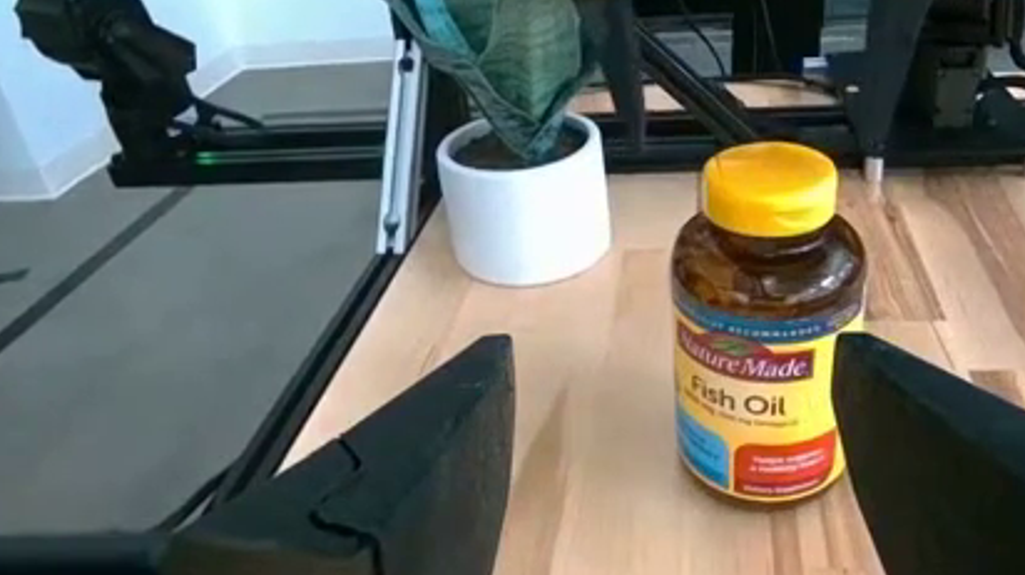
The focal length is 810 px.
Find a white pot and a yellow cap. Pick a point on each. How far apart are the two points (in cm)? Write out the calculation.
White pot: at (531, 215), depth ≈ 44.7 cm
Yellow cap: at (769, 192), depth ≈ 25.4 cm
Gap across the image ≈ 9.4 cm
Depth gap = 44.7 − 25.4 = 19.3 cm
Straight-line distance = √(gap across the image² + depth gap²) = √(9.4² + 19.3²) = 21.5 cm
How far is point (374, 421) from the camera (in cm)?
7.8
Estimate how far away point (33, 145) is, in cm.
254.1
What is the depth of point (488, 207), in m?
0.447
